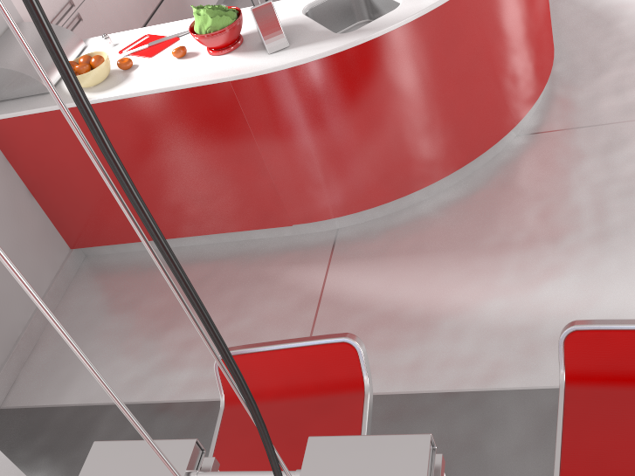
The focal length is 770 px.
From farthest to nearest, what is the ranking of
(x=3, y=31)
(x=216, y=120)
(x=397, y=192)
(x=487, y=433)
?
1. (x=3, y=31)
2. (x=397, y=192)
3. (x=216, y=120)
4. (x=487, y=433)

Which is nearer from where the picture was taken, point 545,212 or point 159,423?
point 159,423

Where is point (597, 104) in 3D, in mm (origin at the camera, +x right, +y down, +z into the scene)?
(1356, -649, 3707)

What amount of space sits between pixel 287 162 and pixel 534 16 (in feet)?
4.38

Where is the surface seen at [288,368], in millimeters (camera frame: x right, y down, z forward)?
(-72, 328, 1947)

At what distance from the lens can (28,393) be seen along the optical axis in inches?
134

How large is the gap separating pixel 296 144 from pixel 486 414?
1360 millimetres

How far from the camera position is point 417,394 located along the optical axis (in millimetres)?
2758

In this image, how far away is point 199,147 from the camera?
3353 mm

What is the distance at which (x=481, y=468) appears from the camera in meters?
2.46

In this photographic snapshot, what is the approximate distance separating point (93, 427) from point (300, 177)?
1.33 m

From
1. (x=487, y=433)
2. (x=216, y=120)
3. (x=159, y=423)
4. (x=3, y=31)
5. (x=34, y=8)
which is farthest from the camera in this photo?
(x=3, y=31)

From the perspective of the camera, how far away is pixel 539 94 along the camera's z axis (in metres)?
3.72

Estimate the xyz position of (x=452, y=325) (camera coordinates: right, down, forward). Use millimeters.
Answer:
(518, 336, 2950)

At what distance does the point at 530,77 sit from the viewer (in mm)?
3603

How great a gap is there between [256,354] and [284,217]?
1625 mm

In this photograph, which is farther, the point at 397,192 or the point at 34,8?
the point at 397,192

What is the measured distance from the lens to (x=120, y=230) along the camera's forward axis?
381 cm

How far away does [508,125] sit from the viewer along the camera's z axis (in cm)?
357

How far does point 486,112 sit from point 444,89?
0.97 ft

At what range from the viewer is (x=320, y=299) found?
129 inches

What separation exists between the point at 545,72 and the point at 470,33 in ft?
2.46

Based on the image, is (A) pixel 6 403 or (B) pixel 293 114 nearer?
(B) pixel 293 114
